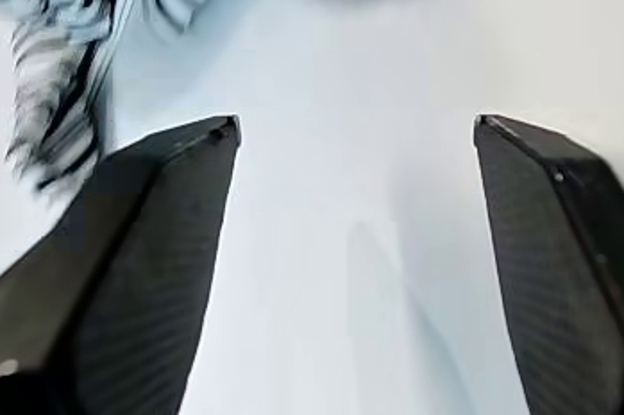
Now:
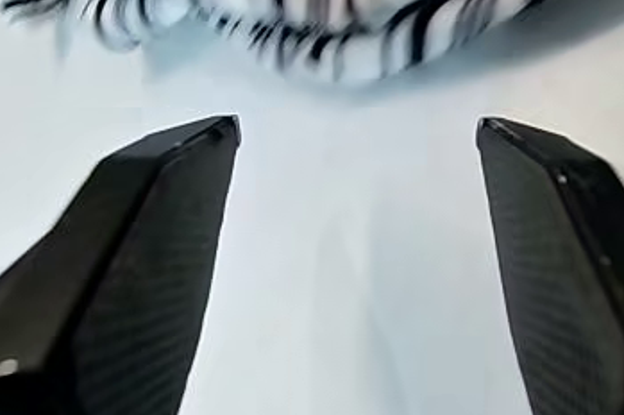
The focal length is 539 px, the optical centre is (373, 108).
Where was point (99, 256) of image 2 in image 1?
on the gripper
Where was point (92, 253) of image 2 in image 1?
on the gripper
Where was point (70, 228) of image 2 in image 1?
on the gripper
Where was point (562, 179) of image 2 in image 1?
on the gripper
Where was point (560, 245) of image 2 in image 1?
on the gripper
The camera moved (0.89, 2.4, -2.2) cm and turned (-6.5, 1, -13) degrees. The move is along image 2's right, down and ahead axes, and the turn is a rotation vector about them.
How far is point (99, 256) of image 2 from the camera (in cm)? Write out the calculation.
Match in image 1: it moves with the camera, so can't triangulate
Estimated depth ≈ 5.8 cm
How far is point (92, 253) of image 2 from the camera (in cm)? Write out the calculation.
Match in image 1: it moves with the camera, so can't triangulate
Estimated depth ≈ 5.9 cm
